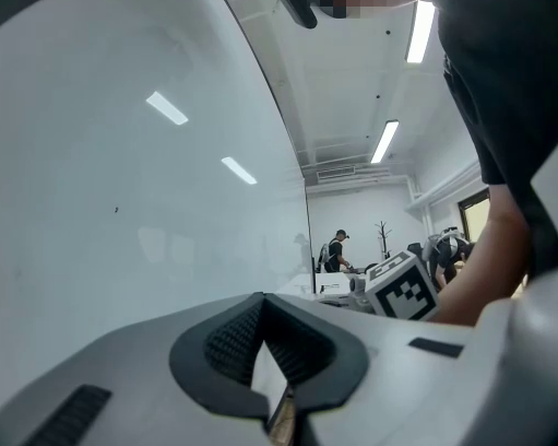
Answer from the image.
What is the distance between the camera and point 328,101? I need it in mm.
2288 millimetres.
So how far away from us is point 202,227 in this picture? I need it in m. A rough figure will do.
0.15 metres.
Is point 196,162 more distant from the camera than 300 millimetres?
No.
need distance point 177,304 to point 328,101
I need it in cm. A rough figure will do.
314 centimetres.
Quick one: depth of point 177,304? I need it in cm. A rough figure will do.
11 centimetres.
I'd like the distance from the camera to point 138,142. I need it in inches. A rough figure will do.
3 inches.
